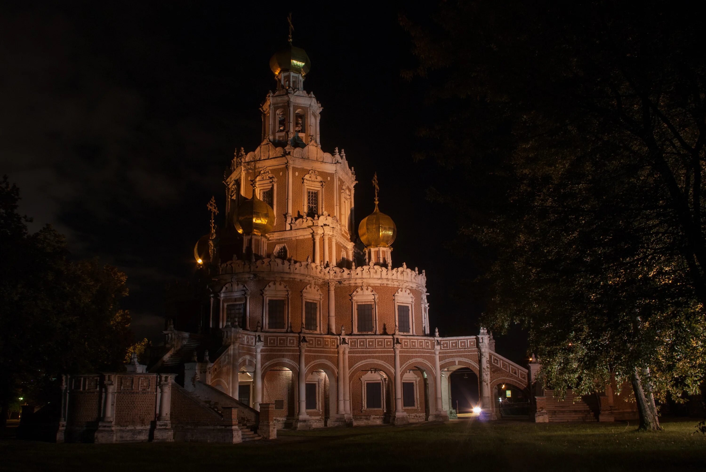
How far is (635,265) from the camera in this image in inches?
487

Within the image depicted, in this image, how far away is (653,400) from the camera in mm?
24469

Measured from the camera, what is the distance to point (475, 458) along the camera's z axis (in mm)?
14953

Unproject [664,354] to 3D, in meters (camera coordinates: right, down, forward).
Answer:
(9.00, 3.42, 17.42)

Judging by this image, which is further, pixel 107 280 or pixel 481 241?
pixel 107 280

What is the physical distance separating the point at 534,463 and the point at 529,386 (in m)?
23.6

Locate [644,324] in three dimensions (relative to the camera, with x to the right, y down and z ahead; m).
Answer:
(7.23, 2.21, 14.92)

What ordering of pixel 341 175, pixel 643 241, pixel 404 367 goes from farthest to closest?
pixel 341 175, pixel 404 367, pixel 643 241

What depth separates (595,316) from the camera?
13203mm

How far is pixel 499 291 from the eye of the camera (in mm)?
17312

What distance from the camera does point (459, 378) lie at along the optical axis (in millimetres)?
62188

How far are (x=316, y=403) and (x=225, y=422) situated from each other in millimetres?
14566

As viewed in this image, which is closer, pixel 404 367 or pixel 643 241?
pixel 643 241

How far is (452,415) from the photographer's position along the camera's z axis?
45.4m

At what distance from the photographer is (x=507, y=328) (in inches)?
735

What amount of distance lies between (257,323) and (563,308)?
23.5 metres

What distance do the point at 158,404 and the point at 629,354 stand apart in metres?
17.5

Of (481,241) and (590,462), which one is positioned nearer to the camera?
(590,462)

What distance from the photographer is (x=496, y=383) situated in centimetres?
3741

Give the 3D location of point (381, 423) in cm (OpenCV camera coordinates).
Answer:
(175, 1163, 3738)

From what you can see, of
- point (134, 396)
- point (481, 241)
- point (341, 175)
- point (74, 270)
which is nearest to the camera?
point (481, 241)

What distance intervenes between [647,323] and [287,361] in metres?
23.2

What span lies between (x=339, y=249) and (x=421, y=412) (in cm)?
1223
